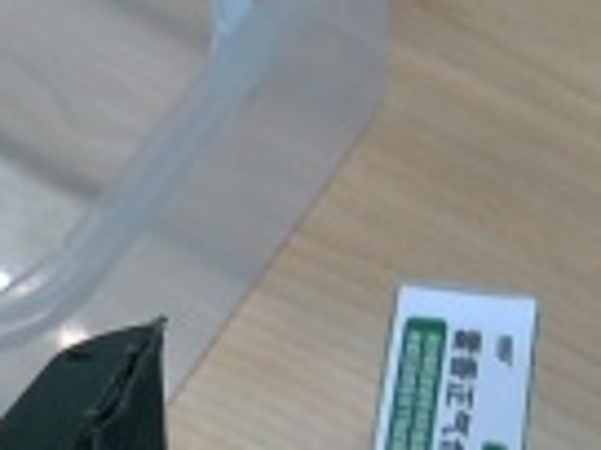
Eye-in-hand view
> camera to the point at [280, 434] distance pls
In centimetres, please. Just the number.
26.9
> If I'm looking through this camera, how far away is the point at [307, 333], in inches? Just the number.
11.2
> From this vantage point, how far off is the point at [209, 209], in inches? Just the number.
10.2
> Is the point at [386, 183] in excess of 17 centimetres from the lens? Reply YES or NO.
YES
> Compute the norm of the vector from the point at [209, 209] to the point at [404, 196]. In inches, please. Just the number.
2.9
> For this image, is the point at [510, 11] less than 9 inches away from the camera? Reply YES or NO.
NO
